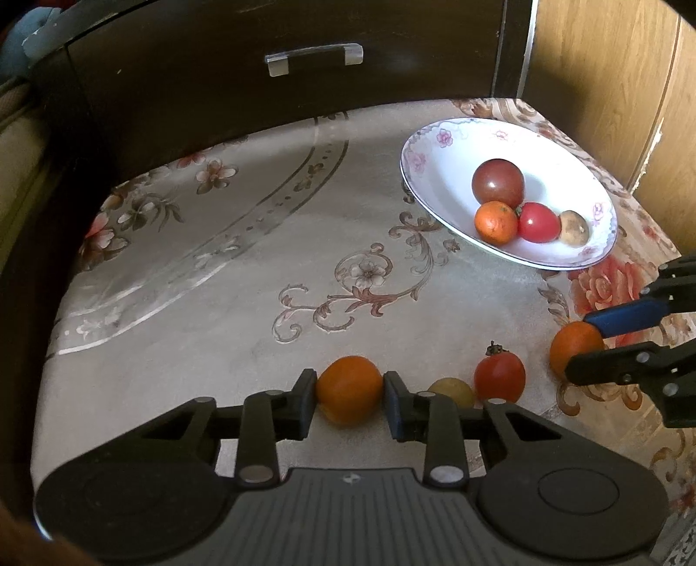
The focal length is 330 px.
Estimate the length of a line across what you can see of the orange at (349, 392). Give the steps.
Real size ≈ 3.5 cm
Opposite edges: (349, 355), (349, 427)
Apparent size = 427 − 355 = 72 px
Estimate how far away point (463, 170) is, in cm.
25.5
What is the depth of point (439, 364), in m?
0.174
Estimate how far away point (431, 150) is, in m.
0.252
